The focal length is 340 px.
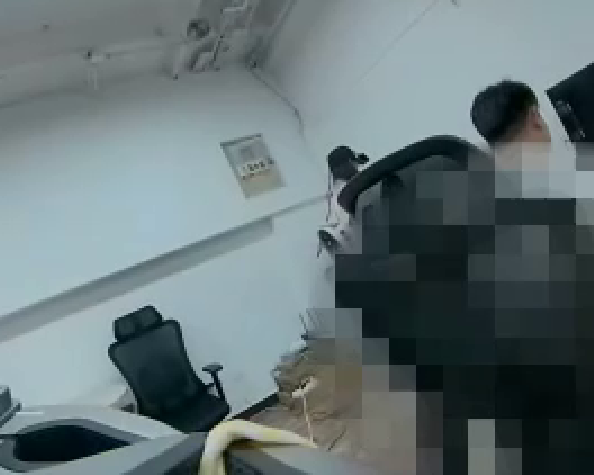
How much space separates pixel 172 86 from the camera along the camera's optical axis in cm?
284.2

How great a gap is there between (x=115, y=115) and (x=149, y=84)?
0.47m

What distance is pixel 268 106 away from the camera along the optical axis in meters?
3.31

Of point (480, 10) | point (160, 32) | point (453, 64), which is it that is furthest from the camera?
point (160, 32)

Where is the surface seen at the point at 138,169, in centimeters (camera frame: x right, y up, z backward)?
(-123.1, 55.9, -249.3)

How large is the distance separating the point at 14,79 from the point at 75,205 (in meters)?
1.11

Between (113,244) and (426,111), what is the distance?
8.093 feet

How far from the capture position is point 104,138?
7.888 feet

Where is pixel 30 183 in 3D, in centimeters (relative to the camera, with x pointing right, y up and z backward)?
(-192.9, 44.4, -202.6)

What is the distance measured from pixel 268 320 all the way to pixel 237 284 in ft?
1.34

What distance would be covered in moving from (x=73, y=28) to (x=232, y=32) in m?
1.37

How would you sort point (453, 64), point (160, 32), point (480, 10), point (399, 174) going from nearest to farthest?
point (399, 174)
point (480, 10)
point (453, 64)
point (160, 32)

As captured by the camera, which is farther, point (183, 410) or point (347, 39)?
point (347, 39)

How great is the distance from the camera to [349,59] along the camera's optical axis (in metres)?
2.71

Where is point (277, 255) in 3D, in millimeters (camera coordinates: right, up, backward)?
(-162, -155, -3001)

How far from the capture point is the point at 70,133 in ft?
7.45

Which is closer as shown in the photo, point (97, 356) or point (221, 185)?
point (97, 356)

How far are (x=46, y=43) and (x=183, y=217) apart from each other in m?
1.76

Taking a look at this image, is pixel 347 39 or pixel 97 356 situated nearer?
pixel 97 356

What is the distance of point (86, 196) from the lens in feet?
7.31

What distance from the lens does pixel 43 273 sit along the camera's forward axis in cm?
194.6

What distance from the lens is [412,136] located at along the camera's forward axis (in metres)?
2.58

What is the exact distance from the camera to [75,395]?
189.1 centimetres
